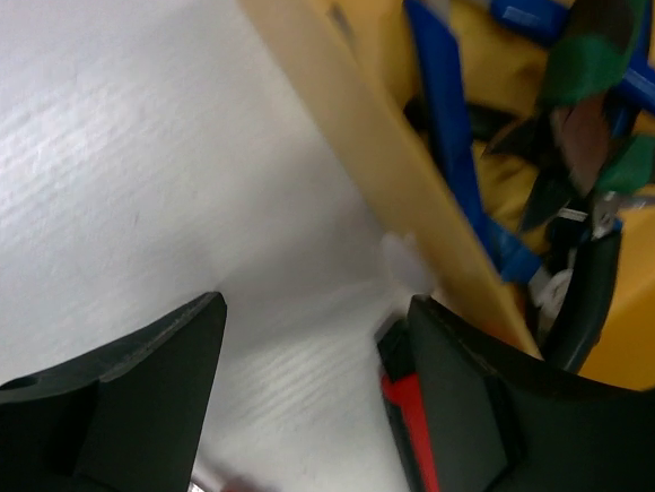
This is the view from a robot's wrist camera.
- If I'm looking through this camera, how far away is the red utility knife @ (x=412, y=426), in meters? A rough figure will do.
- I'd say 0.16 m.
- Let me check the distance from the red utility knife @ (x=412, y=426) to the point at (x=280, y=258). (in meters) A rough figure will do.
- About 0.08 m.
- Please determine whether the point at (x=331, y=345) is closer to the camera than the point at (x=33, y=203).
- no
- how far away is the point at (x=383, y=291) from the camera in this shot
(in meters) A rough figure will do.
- 0.16 m.
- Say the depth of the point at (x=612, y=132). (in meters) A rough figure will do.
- I'd say 0.14 m.
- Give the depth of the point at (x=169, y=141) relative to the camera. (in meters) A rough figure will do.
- About 0.14 m.
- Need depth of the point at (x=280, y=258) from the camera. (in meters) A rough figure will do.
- I'd estimate 0.15 m.
